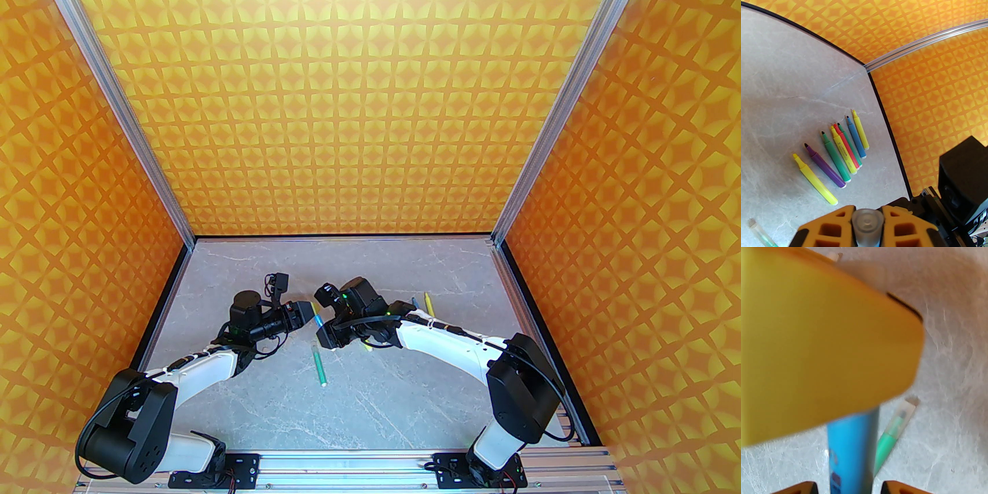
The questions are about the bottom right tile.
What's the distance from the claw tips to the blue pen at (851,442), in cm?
About 2.8 centimeters from the blue pen at (851,442).

